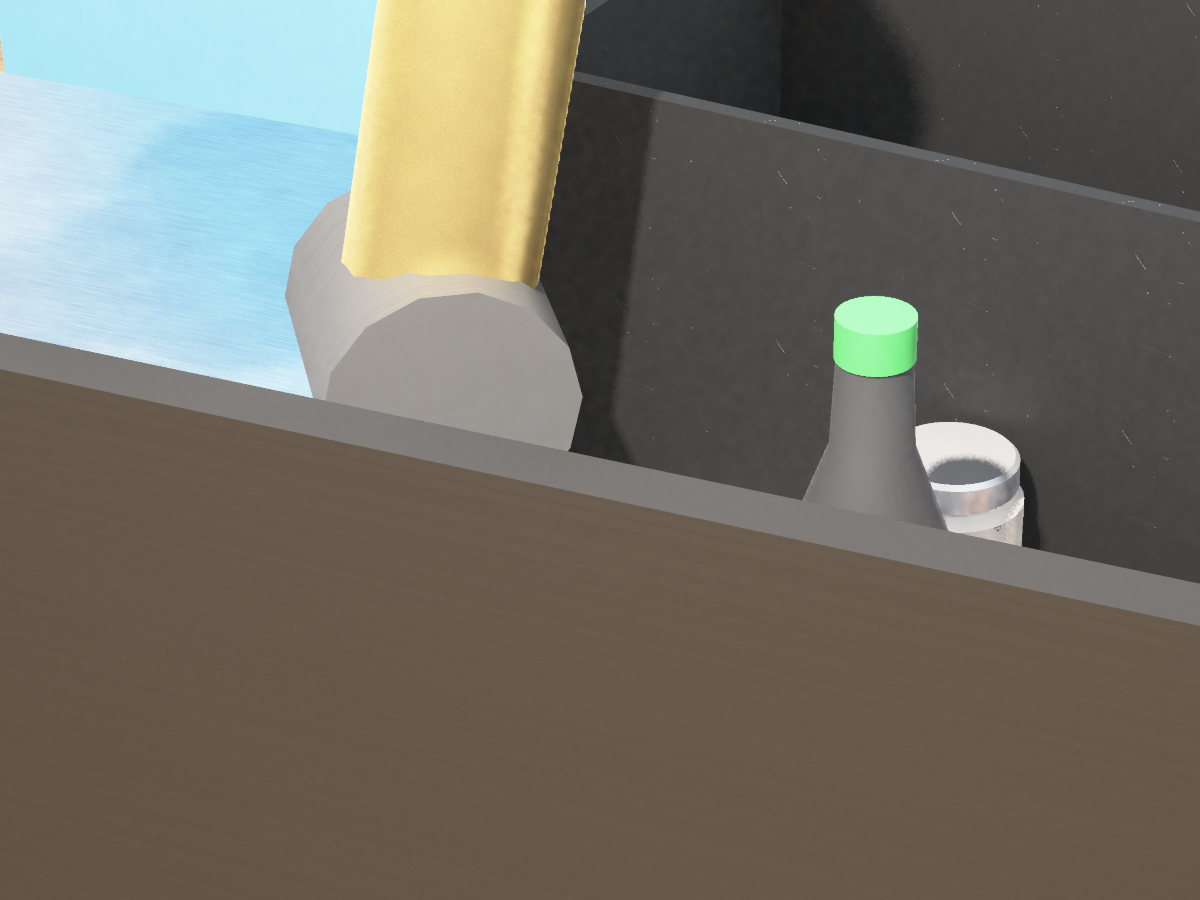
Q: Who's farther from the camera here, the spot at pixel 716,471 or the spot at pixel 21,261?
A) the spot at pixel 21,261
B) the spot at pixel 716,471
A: A
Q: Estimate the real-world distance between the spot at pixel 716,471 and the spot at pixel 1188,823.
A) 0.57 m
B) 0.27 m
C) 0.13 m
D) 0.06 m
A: A
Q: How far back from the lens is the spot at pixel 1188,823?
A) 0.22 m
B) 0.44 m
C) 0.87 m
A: C
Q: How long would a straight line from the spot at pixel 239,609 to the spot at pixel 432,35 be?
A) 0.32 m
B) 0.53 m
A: A
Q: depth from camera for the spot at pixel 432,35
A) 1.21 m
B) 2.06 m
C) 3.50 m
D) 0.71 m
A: A
